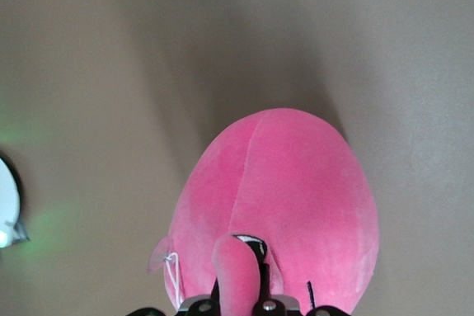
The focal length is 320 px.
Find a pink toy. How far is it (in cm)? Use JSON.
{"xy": [279, 179], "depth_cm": 19.0}
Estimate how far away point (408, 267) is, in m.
0.331
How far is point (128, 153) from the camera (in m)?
0.413
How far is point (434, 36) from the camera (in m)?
0.284
